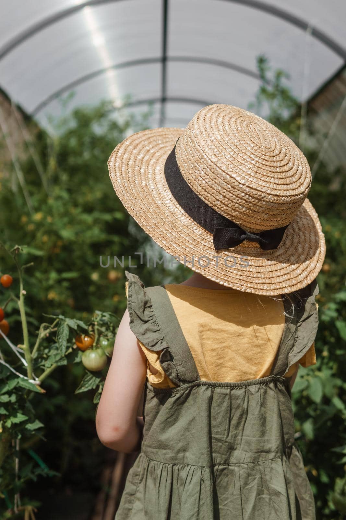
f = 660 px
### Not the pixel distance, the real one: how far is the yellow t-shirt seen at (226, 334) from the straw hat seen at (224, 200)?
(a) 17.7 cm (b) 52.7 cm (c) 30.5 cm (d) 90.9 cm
a

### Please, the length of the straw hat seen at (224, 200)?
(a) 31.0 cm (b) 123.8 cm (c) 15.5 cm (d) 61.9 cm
a

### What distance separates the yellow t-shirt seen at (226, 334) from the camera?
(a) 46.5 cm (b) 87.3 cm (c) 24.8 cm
b

